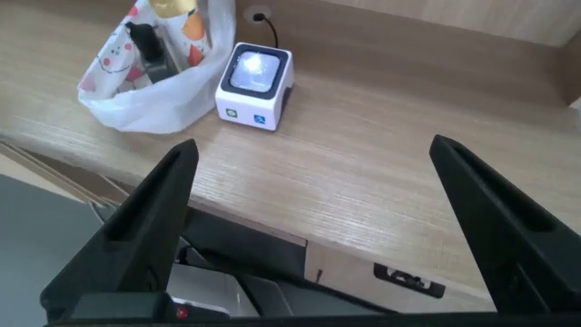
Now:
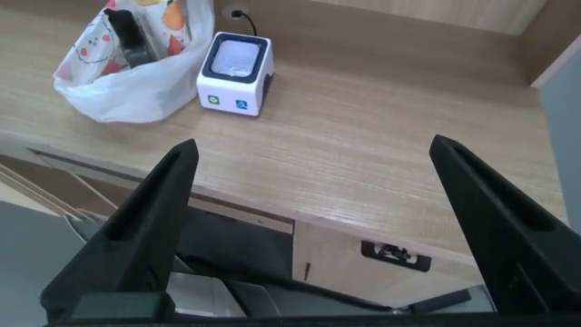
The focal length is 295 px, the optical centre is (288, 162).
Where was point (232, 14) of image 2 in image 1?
[254, 18]
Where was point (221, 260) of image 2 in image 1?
[235, 255]
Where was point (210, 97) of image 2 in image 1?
[228, 110]
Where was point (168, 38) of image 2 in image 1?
[188, 48]
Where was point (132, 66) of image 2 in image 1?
[152, 81]
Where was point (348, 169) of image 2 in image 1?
[364, 191]
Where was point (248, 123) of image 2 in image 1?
[265, 138]
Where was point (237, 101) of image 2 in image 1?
[255, 116]
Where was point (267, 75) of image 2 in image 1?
[286, 89]
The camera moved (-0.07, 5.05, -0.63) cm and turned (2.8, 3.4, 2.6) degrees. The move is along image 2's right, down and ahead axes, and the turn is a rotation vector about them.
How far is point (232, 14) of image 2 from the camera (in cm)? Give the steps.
Same point in image 1: (254, 18)
Lens distortion: small
Corrected for the turn = (254, 18) rotated by (-2.8, -3.4, -2.6) degrees = (231, 36)
Parallax in y = 36 - 14 = 22 px
Pixels from centre = 36 - 162 = -126 px
Depth = (focal length * move down - pixels from centre * move ahead) / parallax = (295 * 5.05 - (-126) * (-0.63)) / 22 = (1489.75 - 79.38) / 22 = 1410.37 / 22 = 64.1 cm
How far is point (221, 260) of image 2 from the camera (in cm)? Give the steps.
Same point in image 1: (235, 255)
Lens distortion: small
Corrected for the turn = (235, 255) rotated by (-2.8, -3.4, -2.6) degrees = (220, 275)
Parallax in y = 275 - 260 = 15 px
Pixels from centre = 275 - 162 = 113 px
Depth = (focal length * move down - pixels from centre * move ahead) / parallax = (295 * 5.05 - 113 * (-0.63)) / 15 = (1489.75 - (-71.19)) / 15 = 1560.94 / 15 = 104.1 cm
